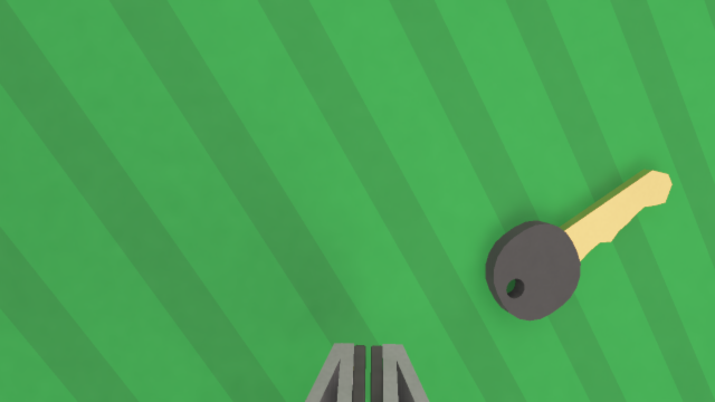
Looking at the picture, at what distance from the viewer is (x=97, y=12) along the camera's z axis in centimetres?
9.1

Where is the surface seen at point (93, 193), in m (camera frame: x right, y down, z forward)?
(-0.042, -0.001, 0.095)

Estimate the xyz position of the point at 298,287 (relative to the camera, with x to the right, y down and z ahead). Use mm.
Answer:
(-11, 16, 107)

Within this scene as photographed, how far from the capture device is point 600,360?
12.9cm

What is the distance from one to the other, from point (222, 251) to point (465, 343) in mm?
51

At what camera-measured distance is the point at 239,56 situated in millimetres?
98

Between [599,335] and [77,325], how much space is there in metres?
0.102

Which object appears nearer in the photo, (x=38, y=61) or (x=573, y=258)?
(x=38, y=61)

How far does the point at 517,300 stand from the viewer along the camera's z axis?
0.383 feet

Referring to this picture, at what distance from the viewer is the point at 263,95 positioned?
0.329 feet

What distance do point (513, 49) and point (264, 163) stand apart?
0.167 feet

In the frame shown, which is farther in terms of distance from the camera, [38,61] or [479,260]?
[479,260]

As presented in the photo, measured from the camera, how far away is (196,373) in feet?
0.344

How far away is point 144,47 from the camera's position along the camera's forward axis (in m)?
0.094

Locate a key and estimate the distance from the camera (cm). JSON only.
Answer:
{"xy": [562, 248], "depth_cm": 11.8}

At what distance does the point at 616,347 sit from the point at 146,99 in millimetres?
107

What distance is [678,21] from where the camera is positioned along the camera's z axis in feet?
0.396
